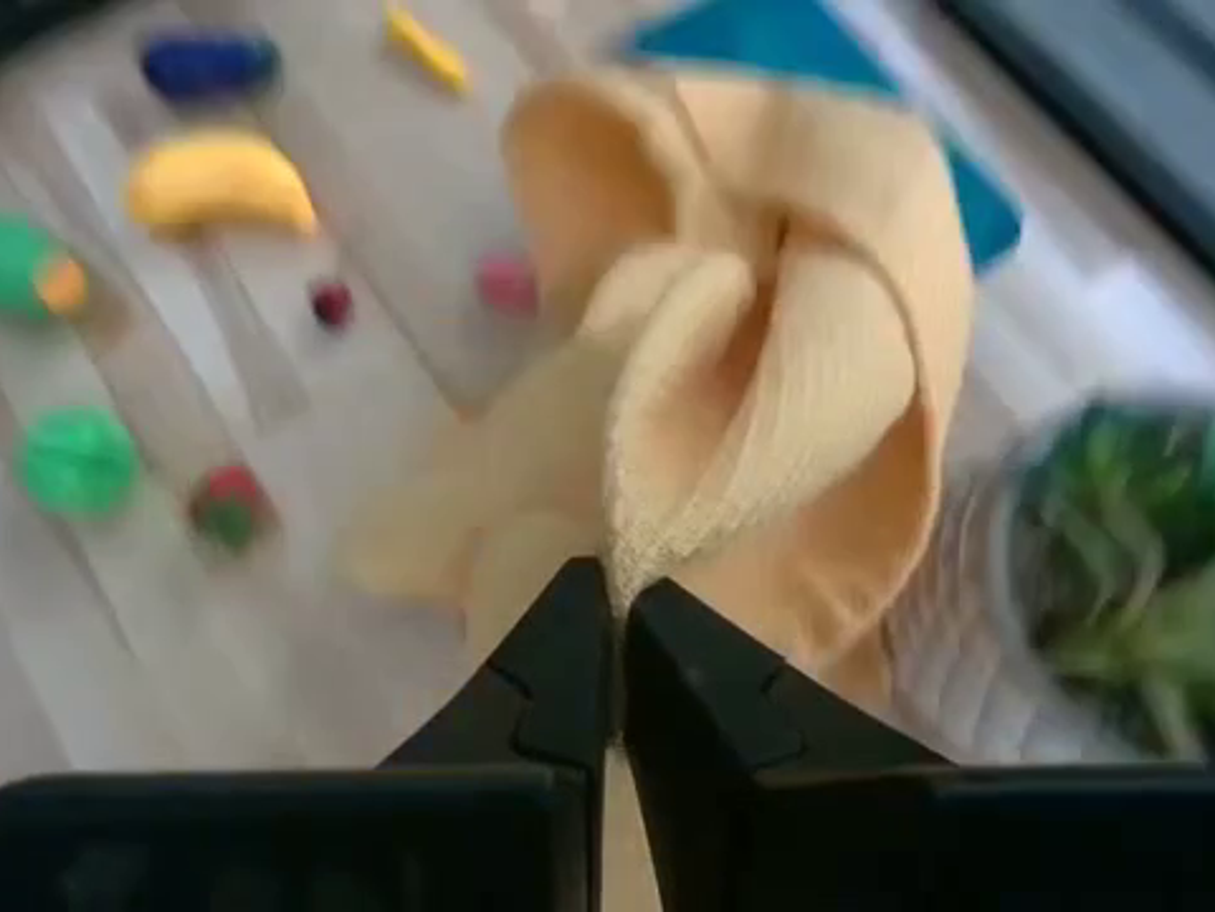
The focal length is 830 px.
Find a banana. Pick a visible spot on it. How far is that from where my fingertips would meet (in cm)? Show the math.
Where the fingertips would meet: pixel (632, 591), depth ~ 10.9 cm
Banana: pixel (213, 176), depth ~ 41.7 cm
Ahead = object depth - fingertip depth = 41.7 - 10.9 = 30.8 cm
Right of the fingertips ~ -18.2 cm
Down from the fingertips ~ -15.7 cm
Total distance = sqrt(ahead**2 + right**2 + down**2) = sqrt(30.8**2 + (-18.2)**2 + (-15.7)**2) = 39.1 cm
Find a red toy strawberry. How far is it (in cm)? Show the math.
Pixel: (231, 515)
Opposite edges: (202, 478), (257, 534)
Apparent size = sqrt((257 - 202)**2 + (534 - 478)**2) = 78 px
Real size ~ 3.6 cm
Distance from the camera = focal length * real size / apparent size = 830 * 3.6 / 78 = 38.3 cm
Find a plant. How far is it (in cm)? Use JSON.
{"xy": [1193, 507], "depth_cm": 23.6}
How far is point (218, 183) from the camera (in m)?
0.417
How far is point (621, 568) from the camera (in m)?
0.099
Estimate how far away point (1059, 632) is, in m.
0.252
